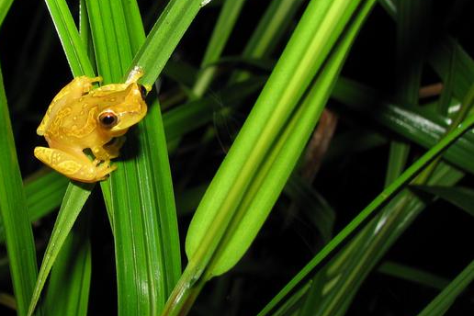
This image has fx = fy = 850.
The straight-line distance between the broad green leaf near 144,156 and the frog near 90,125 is 19 millimetres.
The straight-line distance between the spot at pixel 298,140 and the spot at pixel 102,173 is 37 millimetres.
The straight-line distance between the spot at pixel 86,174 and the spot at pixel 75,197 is 5 millimetres.
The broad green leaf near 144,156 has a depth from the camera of 161 millimetres.
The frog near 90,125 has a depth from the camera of 175 millimetres.
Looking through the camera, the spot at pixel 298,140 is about 146 millimetres away.
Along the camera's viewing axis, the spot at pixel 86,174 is 161 millimetres out.
